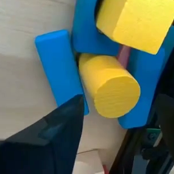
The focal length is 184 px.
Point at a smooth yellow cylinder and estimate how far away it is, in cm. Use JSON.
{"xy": [109, 85], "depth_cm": 11.3}
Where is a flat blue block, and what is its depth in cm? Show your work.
Position in the image: (58, 66)
Endpoints: (44, 72), (75, 61)
Size in the image = sqrt((75 - 44)**2 + (72 - 61)**2) = 33 px
Actual size ~ 2.5 cm
Depth = focal length * actual size / size in the image = 184 * 2.5 / 33 = 13.9 cm
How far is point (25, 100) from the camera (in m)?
0.163
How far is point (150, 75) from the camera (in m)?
0.162
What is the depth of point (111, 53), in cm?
13.6
